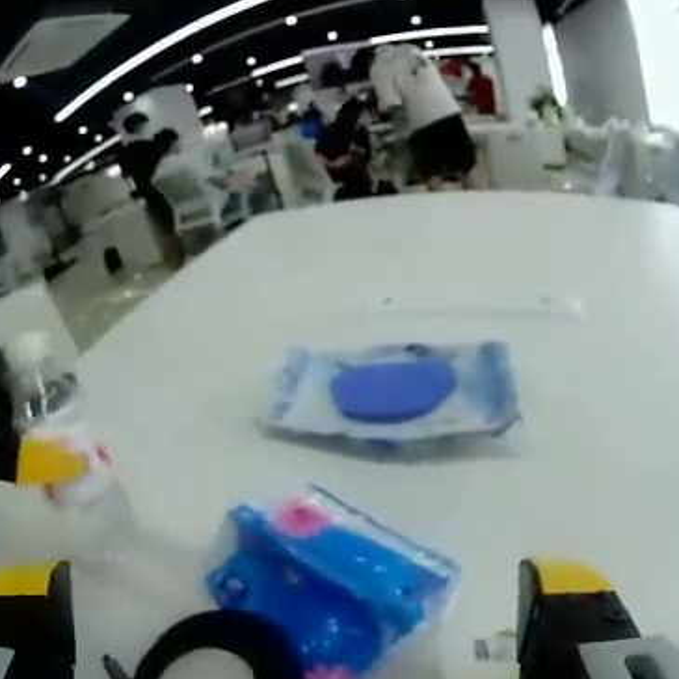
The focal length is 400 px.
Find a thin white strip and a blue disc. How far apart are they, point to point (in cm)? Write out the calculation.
Thin white strip: at (8, 168), depth ≈ 360.5 cm
Blue disc: at (400, 391), depth ≈ 30.9 cm
Gap in the image plane ≈ 489.8 cm
Depth gap = 360.5 − 30.9 = 329.6 cm
Distance = √(gap in the image plane² + depth gap²) = √(489.8² + 329.6²) = 590.4 cm
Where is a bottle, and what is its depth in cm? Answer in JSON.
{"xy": [90, 508], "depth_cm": 23.0}
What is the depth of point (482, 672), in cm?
14.7
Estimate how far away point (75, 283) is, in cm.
443.7
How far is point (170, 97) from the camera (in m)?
3.94
